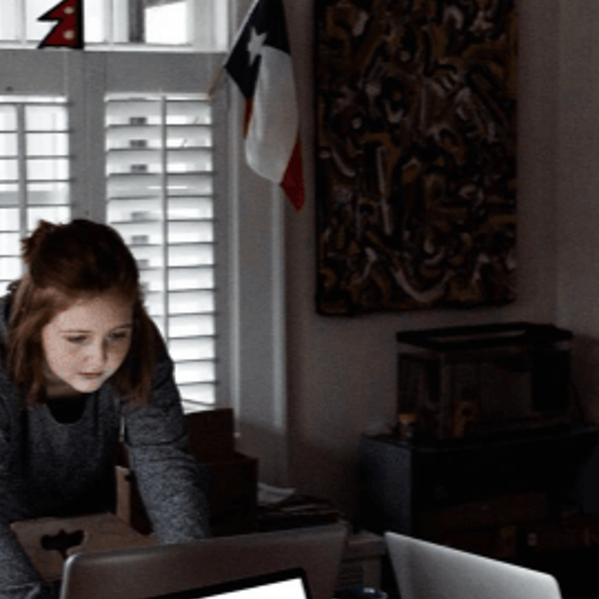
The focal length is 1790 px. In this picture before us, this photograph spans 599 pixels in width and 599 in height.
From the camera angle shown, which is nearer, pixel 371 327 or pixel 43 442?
pixel 43 442

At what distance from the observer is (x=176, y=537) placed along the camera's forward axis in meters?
3.02

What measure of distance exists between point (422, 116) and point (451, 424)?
80 cm

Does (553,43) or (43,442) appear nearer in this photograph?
(43,442)

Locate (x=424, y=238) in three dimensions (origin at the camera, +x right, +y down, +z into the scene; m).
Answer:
(0.33, -0.16, 4.69)

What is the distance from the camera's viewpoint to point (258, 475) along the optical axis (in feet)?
14.7

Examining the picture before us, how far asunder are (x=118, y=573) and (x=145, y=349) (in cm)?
79

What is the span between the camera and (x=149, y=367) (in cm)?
308

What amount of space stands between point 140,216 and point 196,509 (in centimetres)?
145

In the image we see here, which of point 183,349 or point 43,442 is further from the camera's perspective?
point 183,349

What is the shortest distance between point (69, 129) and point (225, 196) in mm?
432

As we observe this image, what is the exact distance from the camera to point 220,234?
449 cm

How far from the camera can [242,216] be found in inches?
176

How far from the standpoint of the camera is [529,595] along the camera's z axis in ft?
7.66

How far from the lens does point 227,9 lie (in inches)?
174

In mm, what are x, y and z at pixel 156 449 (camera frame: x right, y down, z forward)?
(-247, 258, 3088)

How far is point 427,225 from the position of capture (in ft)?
15.4

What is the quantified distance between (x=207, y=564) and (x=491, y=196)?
2537 millimetres

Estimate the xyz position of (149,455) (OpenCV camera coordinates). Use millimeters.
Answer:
(-258, 270, 3088)

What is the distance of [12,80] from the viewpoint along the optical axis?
4.21m

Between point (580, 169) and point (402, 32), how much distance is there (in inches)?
25.3
